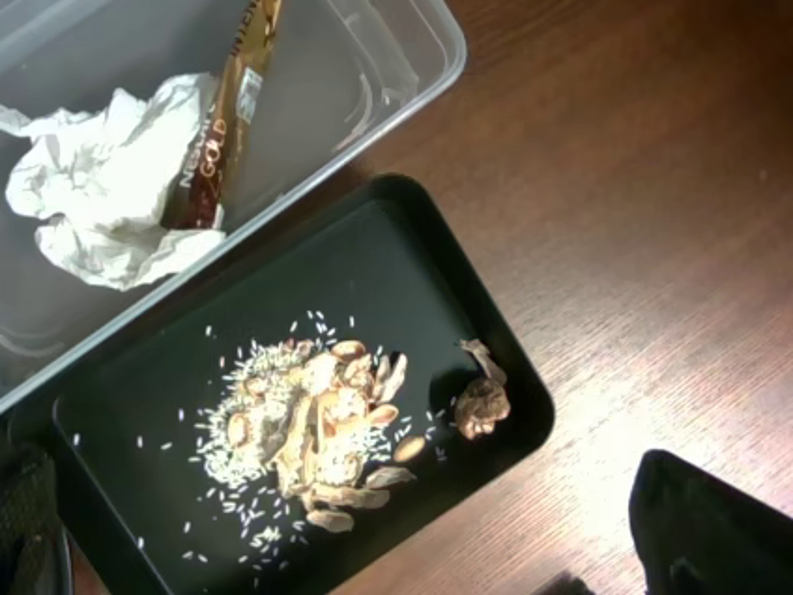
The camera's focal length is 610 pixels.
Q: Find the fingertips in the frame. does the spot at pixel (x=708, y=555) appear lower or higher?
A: lower
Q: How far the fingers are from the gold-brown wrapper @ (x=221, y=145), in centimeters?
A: 27.0cm
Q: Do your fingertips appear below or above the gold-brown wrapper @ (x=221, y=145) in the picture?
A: below
